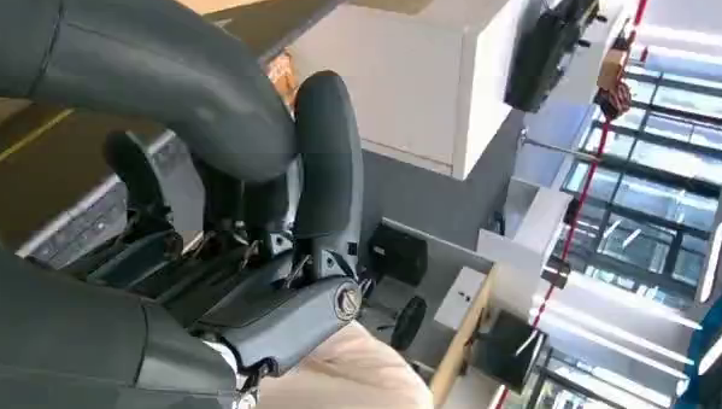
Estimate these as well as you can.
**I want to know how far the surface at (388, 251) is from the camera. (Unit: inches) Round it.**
Close to 141 inches.

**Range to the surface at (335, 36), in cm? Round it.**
It's roughly 66 centimeters from the lens.

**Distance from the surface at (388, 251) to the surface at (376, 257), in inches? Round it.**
The distance is about 4 inches.

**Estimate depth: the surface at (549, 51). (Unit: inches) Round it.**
It's about 26 inches away.

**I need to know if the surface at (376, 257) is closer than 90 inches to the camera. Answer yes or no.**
No

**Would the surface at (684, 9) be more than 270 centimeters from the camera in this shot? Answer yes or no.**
Yes

